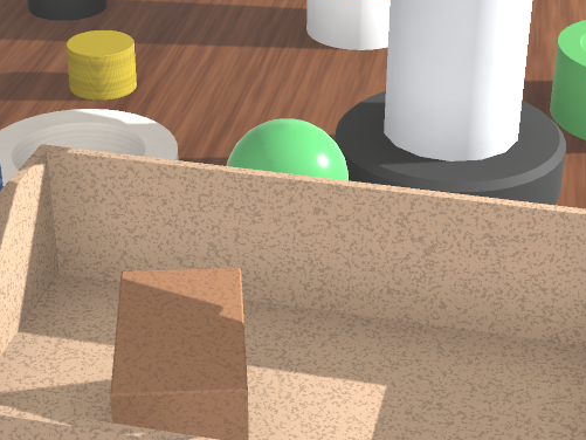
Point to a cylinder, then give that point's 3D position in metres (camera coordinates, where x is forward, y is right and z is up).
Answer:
(101, 64), at (0.854, -0.124, 0.101)

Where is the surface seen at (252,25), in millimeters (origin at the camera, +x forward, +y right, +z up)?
(983, -31, 146)

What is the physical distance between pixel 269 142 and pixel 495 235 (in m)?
0.136

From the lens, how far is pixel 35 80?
2.935 feet

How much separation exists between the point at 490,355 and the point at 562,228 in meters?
0.070

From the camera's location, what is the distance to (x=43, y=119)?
31.02 inches

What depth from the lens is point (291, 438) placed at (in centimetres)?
56.9

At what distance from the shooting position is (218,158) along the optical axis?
798mm

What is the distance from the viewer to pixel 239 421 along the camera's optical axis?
51.1 cm

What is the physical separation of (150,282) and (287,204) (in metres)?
0.091

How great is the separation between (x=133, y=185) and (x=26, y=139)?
15.2cm

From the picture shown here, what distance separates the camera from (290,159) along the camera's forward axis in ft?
2.209

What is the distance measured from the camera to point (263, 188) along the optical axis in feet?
2.056

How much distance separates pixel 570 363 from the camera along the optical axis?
616 millimetres

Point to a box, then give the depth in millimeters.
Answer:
(181, 353), 523 millimeters

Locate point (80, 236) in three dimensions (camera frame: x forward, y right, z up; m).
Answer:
(0.666, -0.108, -0.009)
